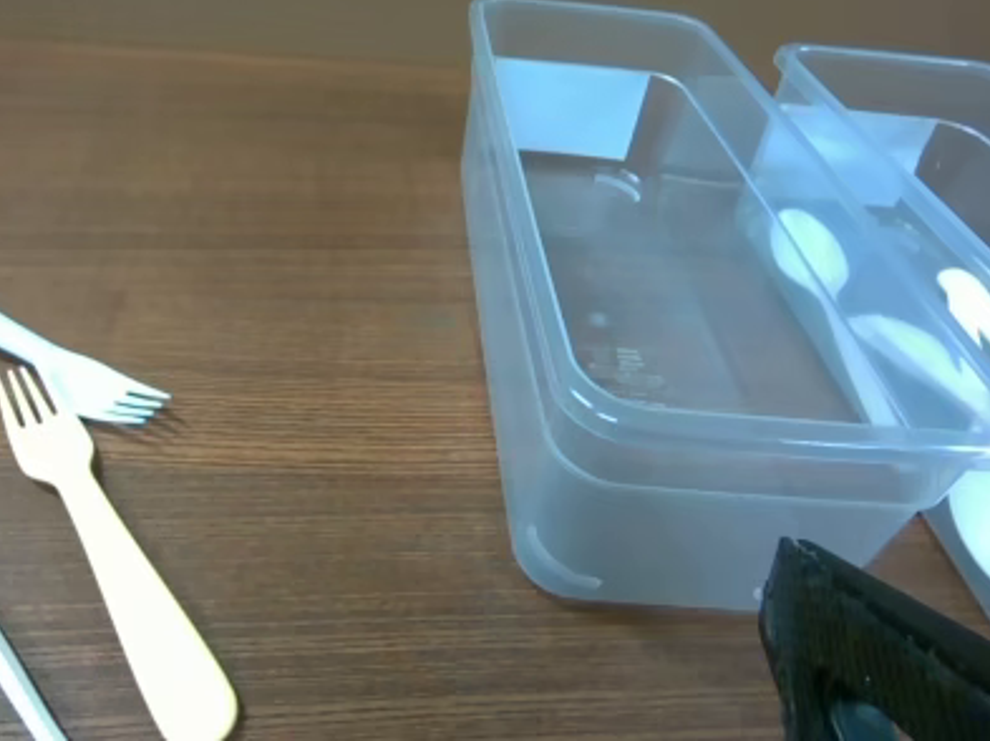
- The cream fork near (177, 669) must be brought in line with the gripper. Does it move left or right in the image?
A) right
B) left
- A) right
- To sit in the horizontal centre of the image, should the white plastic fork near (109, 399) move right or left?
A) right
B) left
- A) right
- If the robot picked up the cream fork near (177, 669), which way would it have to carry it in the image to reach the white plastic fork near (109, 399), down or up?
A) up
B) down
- A) up
